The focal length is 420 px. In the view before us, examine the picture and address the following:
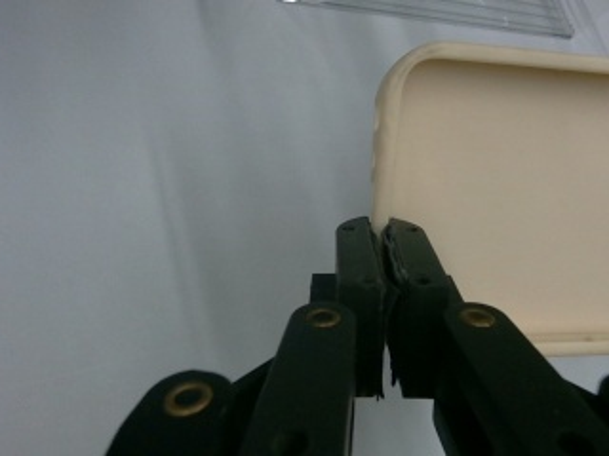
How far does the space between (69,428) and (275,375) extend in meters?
0.112

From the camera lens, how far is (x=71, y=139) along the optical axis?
0.163 metres

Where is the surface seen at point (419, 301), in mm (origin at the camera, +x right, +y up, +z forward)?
(20, -12, 69)

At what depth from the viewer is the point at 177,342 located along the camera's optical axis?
0.150m

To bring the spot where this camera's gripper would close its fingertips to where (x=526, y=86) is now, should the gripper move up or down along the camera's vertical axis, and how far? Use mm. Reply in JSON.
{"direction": "up", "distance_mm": 38}

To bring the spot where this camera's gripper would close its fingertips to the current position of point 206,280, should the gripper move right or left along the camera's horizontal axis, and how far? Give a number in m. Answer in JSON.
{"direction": "left", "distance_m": 0.056}

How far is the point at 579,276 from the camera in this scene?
0.314 feet

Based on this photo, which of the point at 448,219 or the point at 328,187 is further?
the point at 328,187

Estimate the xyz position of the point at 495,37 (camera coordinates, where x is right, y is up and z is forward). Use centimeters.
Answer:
(12.9, 12.9, 26.6)

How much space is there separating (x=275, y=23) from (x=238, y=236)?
11.5 centimetres

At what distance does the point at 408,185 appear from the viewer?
0.092 m

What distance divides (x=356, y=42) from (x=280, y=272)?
5.40 inches

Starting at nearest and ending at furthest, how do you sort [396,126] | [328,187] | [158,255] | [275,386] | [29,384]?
1. [275,386]
2. [396,126]
3. [29,384]
4. [158,255]
5. [328,187]

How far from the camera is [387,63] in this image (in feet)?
0.742

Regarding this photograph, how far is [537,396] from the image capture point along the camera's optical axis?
0.048m

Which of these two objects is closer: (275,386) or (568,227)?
(275,386)

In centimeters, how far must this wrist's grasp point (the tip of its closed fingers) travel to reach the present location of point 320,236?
7.0

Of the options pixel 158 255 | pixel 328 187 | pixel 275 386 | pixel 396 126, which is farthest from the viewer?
pixel 328 187

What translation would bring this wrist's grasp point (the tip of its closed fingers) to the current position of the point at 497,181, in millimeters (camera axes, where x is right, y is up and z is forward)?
(26, 17, -19)

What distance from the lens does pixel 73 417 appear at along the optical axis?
13.5cm

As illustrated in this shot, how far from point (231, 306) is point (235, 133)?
75mm

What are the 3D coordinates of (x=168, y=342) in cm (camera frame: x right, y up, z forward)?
(-4.7, -4.0, 14.9)

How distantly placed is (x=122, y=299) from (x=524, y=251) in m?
0.129

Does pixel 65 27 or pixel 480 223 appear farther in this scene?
pixel 65 27

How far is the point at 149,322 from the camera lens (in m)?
0.150

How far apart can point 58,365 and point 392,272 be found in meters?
0.119

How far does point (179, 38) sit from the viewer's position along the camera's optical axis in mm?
191
